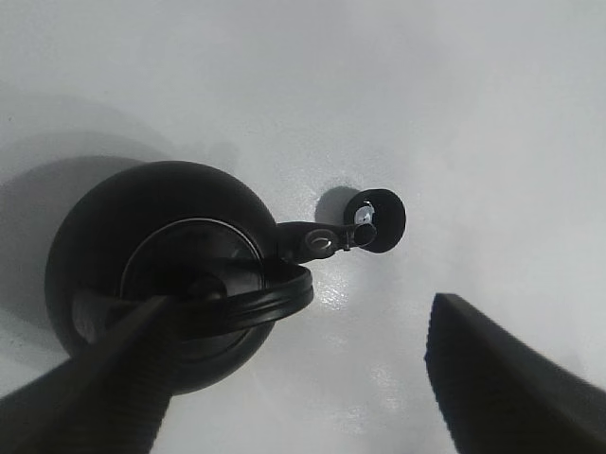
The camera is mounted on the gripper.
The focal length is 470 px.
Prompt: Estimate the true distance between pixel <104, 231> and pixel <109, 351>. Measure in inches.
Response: 5.4 in

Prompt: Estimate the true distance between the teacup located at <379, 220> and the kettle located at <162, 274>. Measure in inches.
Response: 7.6 in

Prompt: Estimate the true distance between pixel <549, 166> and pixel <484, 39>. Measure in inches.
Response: 5.6 in

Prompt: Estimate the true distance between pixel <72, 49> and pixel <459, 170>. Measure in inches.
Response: 12.5 in

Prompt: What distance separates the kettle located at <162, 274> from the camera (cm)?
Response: 21.6 cm

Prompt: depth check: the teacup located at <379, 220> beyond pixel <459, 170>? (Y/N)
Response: N

